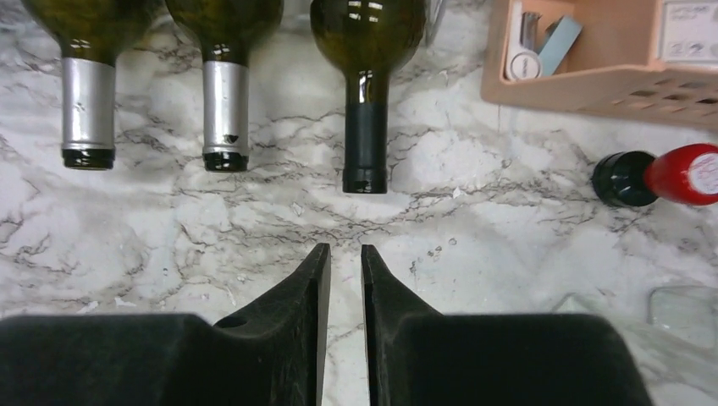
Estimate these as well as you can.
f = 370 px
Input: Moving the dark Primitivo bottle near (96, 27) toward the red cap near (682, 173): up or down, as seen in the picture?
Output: Down.
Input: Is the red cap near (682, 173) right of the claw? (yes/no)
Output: Yes.
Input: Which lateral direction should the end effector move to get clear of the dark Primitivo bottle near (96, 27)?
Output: Right.
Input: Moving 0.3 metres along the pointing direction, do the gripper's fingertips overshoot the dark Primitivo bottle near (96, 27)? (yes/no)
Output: Yes.
